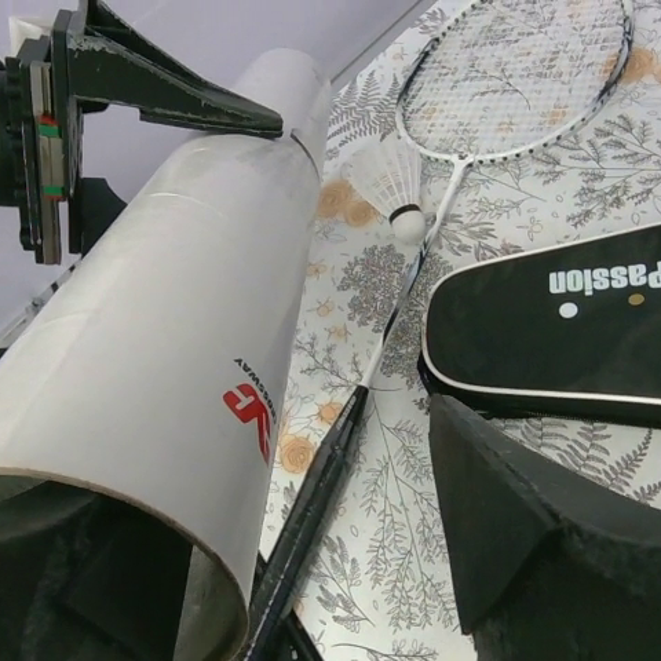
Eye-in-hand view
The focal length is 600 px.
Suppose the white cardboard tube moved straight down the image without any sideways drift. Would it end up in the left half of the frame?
Yes.
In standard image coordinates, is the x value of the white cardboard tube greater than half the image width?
No.
